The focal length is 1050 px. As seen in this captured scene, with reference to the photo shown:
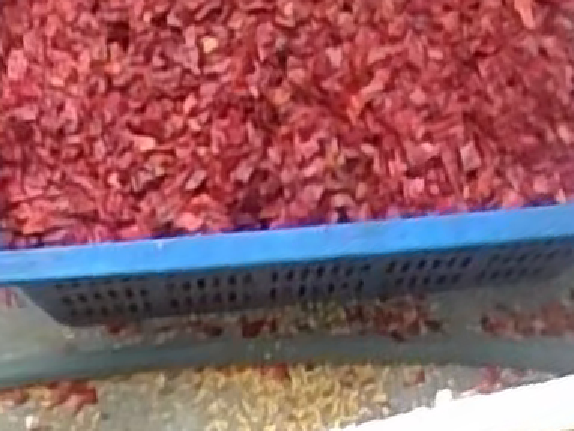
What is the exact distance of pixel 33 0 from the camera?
2.778 feet

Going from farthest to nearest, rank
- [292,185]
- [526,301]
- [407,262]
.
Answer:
[526,301]
[407,262]
[292,185]

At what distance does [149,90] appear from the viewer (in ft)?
2.491

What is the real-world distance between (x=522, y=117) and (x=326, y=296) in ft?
0.730

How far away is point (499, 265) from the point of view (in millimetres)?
835

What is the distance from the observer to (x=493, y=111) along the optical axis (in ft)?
2.454

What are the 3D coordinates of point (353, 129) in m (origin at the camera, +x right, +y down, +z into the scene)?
(0.046, -0.060, 0.733)

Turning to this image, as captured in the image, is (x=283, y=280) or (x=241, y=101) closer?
(x=241, y=101)

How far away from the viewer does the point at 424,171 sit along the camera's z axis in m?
0.732

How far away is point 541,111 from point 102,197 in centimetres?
32.8

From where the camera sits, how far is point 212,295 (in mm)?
840

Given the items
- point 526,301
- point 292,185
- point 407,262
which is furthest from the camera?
point 526,301

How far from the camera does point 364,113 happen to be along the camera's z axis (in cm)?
73.2

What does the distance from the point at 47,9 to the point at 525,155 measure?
1.258 ft

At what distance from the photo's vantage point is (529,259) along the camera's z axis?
83.3cm

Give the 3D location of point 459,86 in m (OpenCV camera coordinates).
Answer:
(0.121, -0.091, 0.746)

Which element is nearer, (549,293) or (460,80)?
(460,80)

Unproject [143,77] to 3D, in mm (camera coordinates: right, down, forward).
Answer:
(-105, -100, 761)

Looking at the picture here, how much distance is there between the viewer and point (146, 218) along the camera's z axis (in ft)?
2.466

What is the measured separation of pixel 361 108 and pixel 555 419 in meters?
0.273

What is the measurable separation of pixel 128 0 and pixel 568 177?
0.348 m

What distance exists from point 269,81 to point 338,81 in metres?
0.048

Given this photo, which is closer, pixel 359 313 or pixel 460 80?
pixel 460 80
